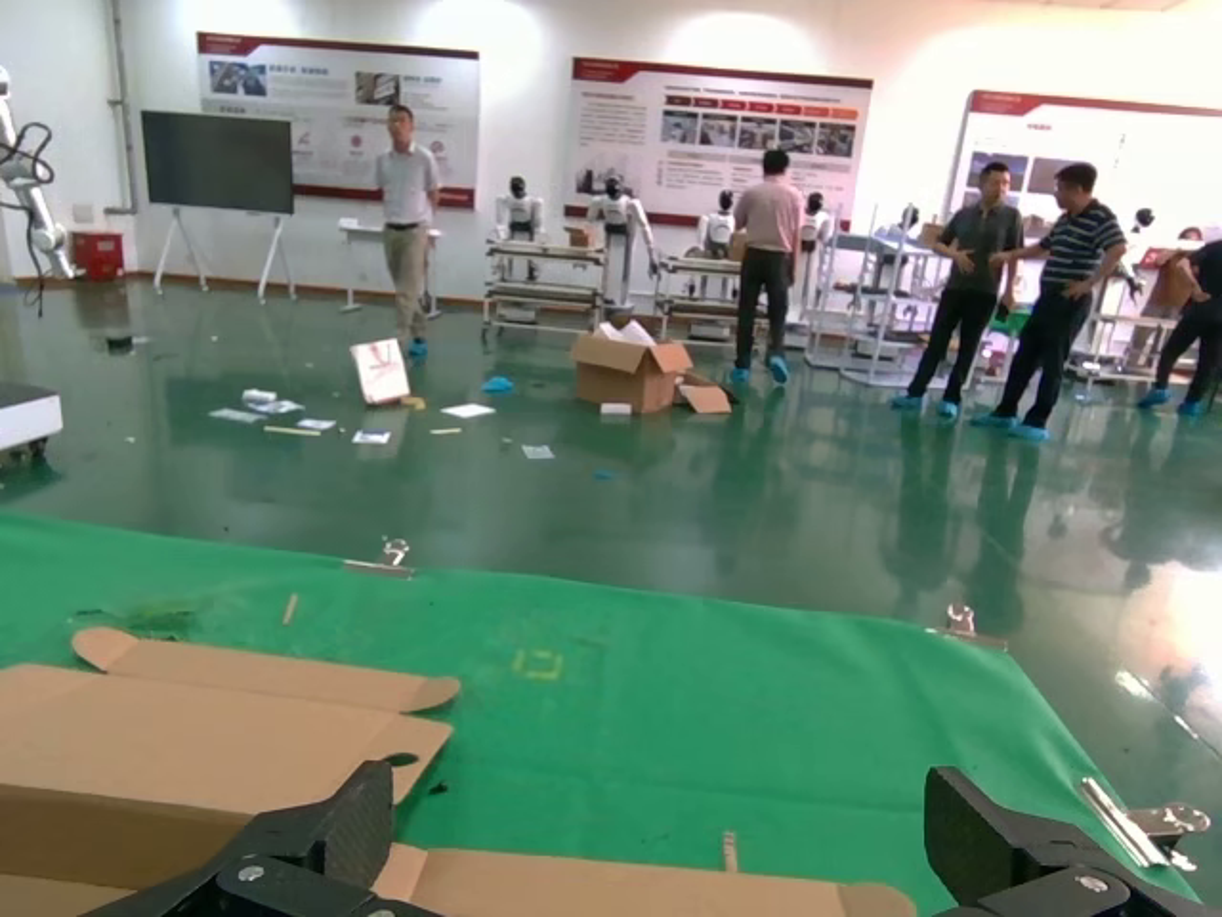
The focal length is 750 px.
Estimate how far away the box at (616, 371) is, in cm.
446.9
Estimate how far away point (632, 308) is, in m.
6.036
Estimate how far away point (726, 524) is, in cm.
289.5
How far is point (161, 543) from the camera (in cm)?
78.4
